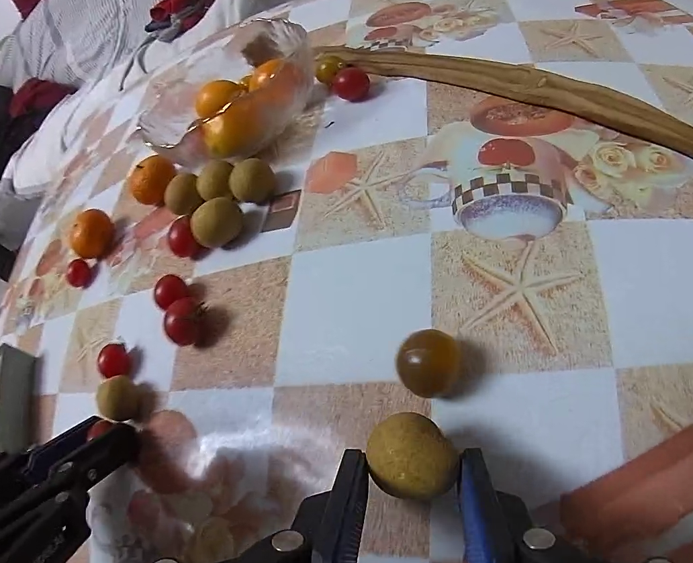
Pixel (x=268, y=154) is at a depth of 25 cm.
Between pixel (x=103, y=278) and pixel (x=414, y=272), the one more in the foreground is pixel (x=414, y=272).
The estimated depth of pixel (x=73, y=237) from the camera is 27 cm.
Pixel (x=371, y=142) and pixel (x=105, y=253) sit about 22 cm from each other.
